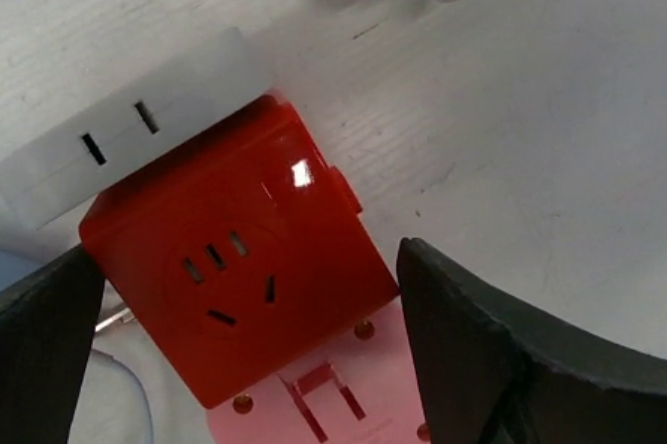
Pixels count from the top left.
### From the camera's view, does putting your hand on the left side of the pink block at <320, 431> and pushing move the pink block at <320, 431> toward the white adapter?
No.

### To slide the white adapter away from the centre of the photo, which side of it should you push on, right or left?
Right.

